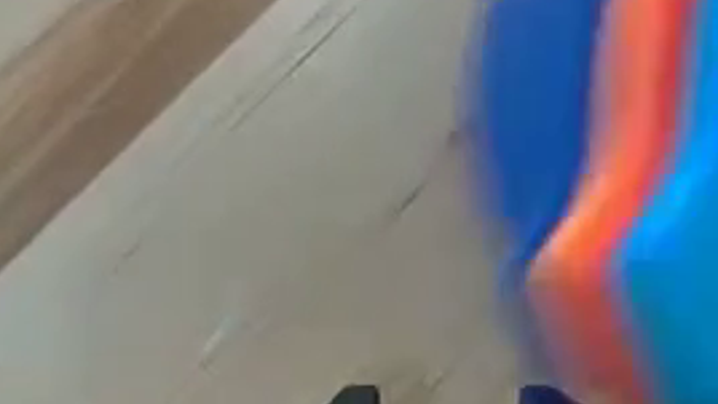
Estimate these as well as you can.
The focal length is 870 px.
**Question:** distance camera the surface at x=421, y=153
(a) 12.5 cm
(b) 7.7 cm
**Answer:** (a) 12.5 cm

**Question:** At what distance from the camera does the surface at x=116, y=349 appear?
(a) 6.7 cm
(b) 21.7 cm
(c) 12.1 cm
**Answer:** (c) 12.1 cm

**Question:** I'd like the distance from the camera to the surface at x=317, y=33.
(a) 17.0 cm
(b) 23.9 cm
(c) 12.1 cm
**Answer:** (c) 12.1 cm

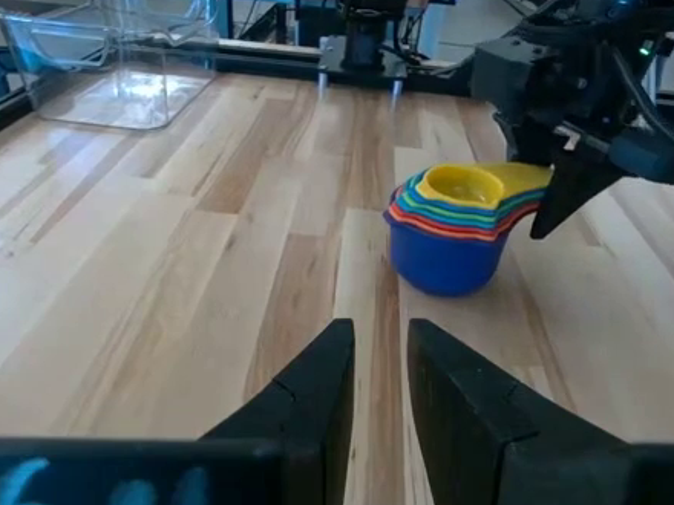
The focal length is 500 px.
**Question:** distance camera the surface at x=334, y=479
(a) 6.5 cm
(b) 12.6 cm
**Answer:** (a) 6.5 cm

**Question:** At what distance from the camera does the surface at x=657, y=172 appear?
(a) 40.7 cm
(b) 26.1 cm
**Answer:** (b) 26.1 cm

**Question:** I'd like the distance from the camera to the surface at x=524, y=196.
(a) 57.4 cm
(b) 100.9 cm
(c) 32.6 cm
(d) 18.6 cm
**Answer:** (c) 32.6 cm

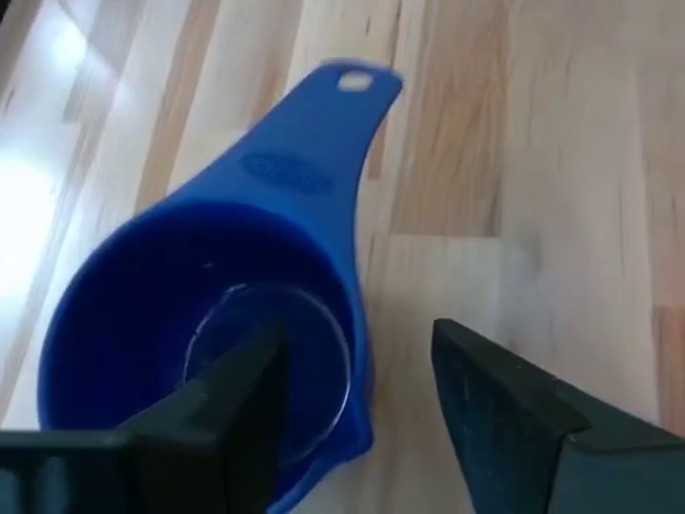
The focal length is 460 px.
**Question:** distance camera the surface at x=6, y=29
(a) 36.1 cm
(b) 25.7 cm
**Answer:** (b) 25.7 cm

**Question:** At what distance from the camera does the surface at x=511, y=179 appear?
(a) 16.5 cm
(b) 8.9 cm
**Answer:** (a) 16.5 cm

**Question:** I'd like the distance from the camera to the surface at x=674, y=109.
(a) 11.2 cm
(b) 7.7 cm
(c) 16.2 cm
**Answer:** (c) 16.2 cm

